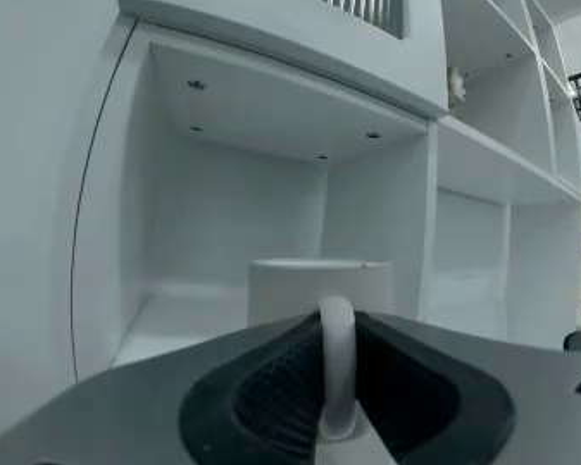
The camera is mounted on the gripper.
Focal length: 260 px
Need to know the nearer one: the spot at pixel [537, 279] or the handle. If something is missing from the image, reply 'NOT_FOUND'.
The handle.
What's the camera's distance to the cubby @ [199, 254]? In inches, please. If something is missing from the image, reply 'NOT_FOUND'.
15.2 inches.
